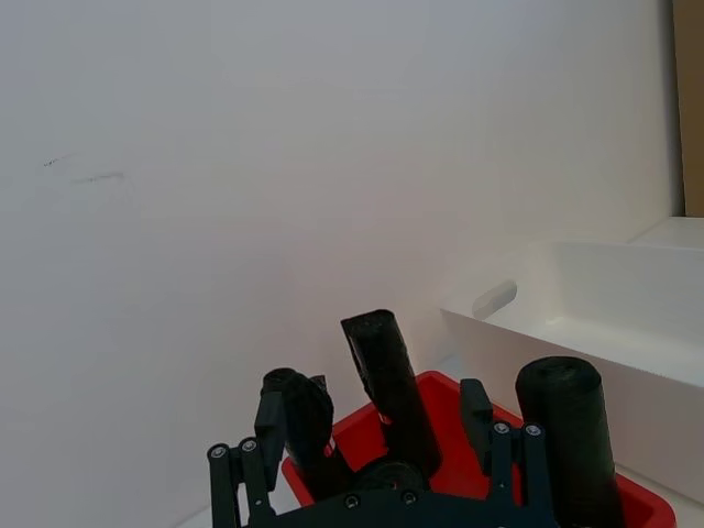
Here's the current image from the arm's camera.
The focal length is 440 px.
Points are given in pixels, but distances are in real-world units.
Going straight from point <117, 482> to point <156, 179> covers 29.4 cm.
Measured point to point, point <239, 84> and point <538, 274> are 42.4 cm apart.
From the look of it, point <135, 165> is 39.4 cm from the camera.
